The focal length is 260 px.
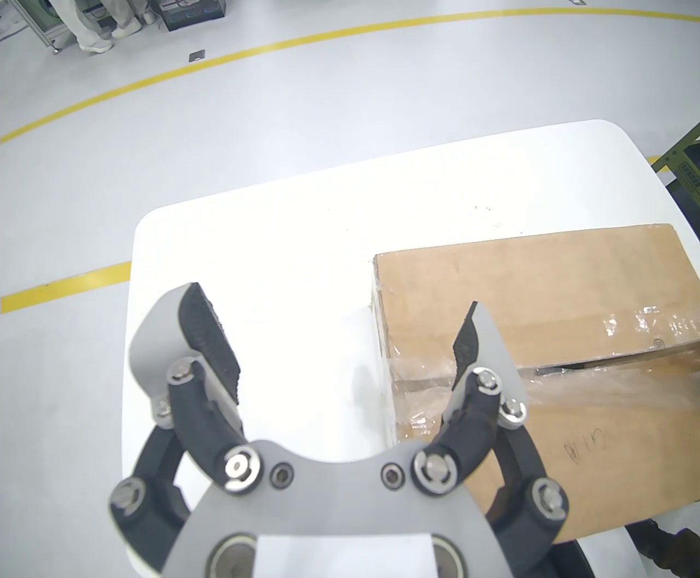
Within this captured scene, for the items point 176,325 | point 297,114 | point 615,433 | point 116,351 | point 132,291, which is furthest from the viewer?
point 297,114

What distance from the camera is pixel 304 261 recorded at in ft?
1.418

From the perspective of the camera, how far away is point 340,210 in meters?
0.458

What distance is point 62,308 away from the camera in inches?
44.57

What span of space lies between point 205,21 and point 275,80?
3.534 ft

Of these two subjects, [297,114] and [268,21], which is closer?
[297,114]

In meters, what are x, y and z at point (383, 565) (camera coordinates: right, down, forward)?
(0.008, 0.049, 0.043)

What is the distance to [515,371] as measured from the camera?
0.088 meters

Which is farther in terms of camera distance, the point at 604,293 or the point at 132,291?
the point at 132,291

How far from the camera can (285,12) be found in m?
1.795

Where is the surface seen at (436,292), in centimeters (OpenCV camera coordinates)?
(8.5, 0.1, 23.0)

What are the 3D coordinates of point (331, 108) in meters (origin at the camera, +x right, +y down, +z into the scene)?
(-0.050, -1.017, 1.424)

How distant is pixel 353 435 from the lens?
346mm

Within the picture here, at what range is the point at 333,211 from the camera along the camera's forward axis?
45.9cm

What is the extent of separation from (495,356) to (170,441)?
0.110 metres

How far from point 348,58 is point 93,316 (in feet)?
6.525

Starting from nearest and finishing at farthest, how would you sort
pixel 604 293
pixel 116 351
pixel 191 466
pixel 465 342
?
pixel 465 342, pixel 604 293, pixel 191 466, pixel 116 351

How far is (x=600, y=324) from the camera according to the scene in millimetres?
206

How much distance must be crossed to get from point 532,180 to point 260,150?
1304mm

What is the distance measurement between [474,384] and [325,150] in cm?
145.8

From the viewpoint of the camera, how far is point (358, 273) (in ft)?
1.373

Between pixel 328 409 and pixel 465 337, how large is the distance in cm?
29.5

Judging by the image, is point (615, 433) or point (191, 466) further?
point (191, 466)
